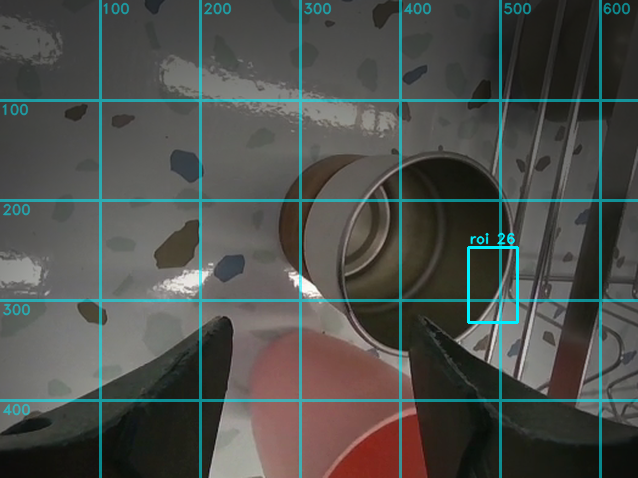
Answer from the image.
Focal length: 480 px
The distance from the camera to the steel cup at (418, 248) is 23.2 centimeters.
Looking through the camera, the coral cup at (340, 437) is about 14.9 centimeters away.
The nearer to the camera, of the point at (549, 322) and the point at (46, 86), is the point at (46, 86).
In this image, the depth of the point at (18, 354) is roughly 20.2 centimeters.
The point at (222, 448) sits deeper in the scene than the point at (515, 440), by 18.9 centimeters.
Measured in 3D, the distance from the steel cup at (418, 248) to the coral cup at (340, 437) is 10.9 centimeters.
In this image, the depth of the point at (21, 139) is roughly 18.7 centimeters.
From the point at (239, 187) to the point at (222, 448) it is 13.5 centimeters.
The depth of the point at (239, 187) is 22.4 centimeters.
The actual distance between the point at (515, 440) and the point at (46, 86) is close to 20.0 centimeters.
